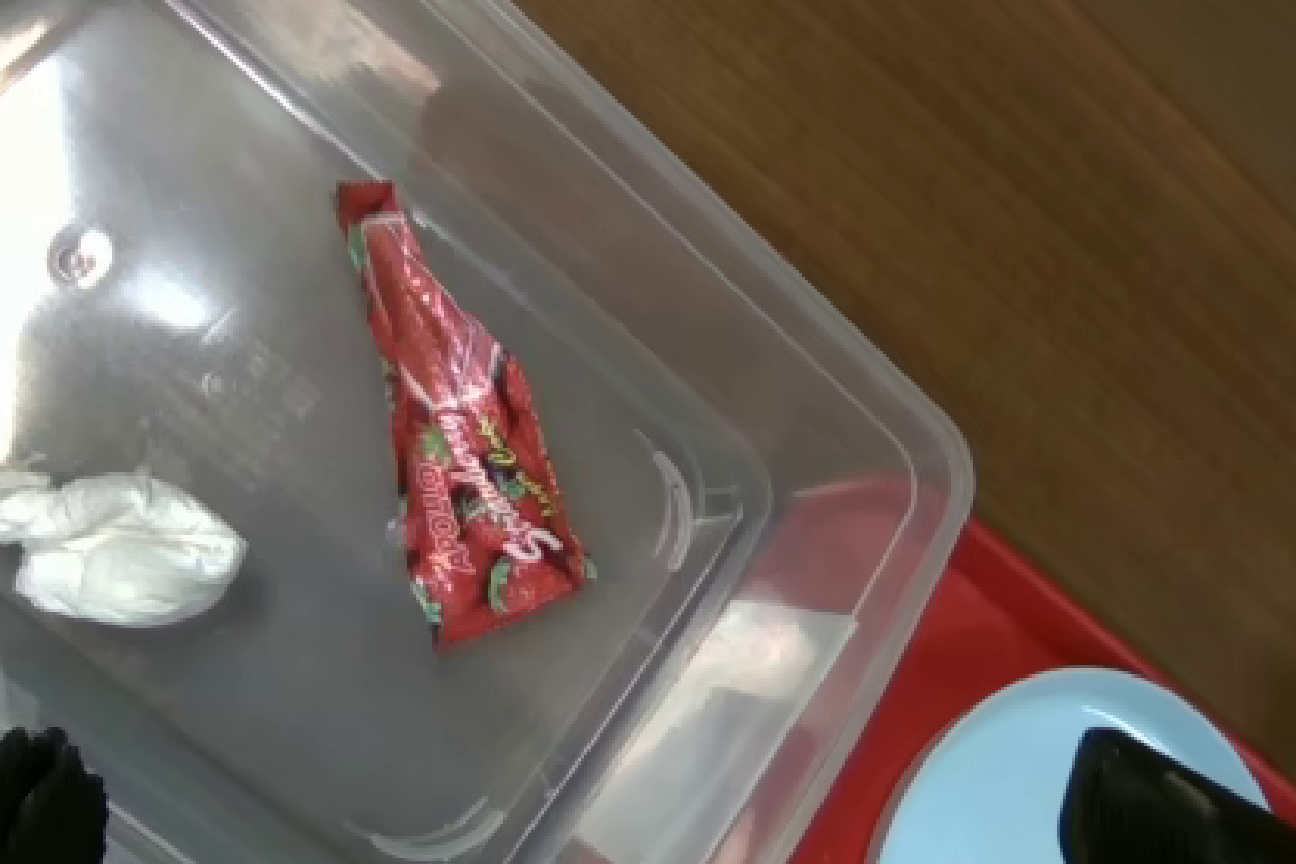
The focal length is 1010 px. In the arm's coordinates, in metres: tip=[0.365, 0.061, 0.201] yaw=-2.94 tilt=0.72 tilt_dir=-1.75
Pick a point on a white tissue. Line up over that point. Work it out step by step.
White tissue: pixel (128, 548)
Spot straight below the gripper: (351, 683)
Offset right in the image ≈ -0.058 m
Offset up in the image ≈ 0.033 m
Image right, in the arm's axes = (cos(yaw), sin(yaw)) = (cos(-2.94), sin(-2.94)) = (-0.980, -0.200)
Image up, in the arm's axes = (-sin(yaw), cos(yaw)) = (0.200, -0.980)
Move = offset right · image right + offset up · image up = -0.058 · (-0.980, -0.200) + 0.033 · (0.200, -0.980) = (0.063, -0.021) m
Target = tip + move = (0.365, 0.061) + (0.063, -0.021) = (0.428, 0.040) m
Length of the move = √(0.063² + (-0.021)²) = 0.066 m
Already lined up (within 0.02 m)? 0.066 ≥ 0.02, so no
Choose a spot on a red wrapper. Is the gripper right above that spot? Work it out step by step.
Red wrapper: pixel (489, 536)
Spot straight below the gripper: (351, 683)
Offset right in the image ≈ 0.036 m
Offset up in the image ≈ 0.042 m
Image right, in the arm's axes = (cos(yaw), sin(yaw)) = (cos(-2.94), sin(-2.94)) = (-0.980, -0.200)
Image up, in the arm's axes = (-sin(yaw), cos(yaw)) = (0.200, -0.980)
Move = offset right · image right + offset up · image up = 0.036 · (-0.980, -0.200) + 0.042 · (0.200, -0.980) = (-0.027, -0.048) m
Target = tip + move = (0.365, 0.061) + (-0.027, -0.048) = (0.338, 0.013) m
Length of the move = √((-0.027)² + (-0.048)²) = 0.055 m
Lined up (within 0.02 m)? 0.055 ≥ 0.02, so no
